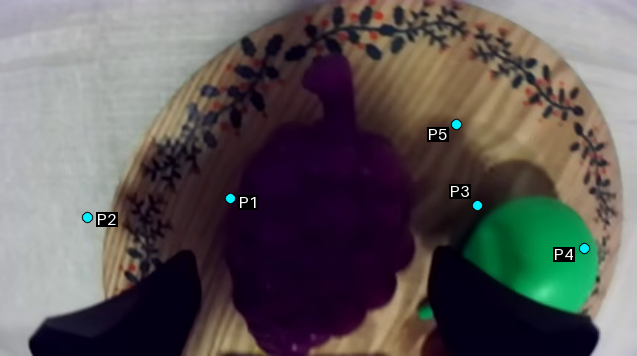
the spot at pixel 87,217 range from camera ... 6.0 inches
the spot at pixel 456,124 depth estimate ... 6.2 inches
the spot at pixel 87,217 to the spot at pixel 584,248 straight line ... 9.0 inches
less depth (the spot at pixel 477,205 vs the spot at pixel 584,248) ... the spot at pixel 584,248
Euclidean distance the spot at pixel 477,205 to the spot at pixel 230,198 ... 4.6 inches
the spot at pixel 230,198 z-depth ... 5.9 inches
